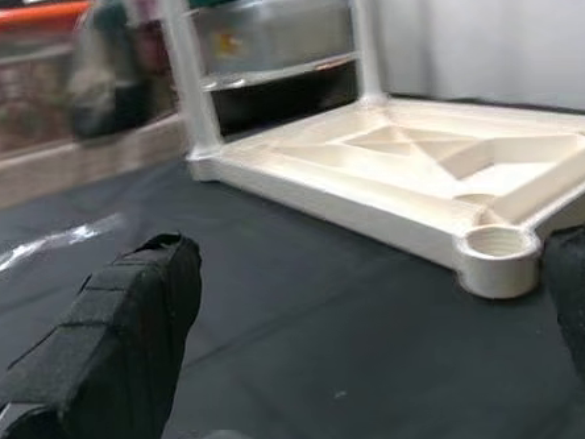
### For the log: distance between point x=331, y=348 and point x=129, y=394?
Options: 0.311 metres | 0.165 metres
0.311 metres

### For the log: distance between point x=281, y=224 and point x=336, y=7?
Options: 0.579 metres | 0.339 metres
0.579 metres

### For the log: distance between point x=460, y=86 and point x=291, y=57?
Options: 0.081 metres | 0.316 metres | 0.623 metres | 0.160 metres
0.316 metres

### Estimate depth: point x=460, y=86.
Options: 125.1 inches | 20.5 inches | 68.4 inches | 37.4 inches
37.4 inches

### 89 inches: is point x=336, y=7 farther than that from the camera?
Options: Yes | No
No

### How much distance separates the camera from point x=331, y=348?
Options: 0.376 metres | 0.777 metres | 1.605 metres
0.376 metres

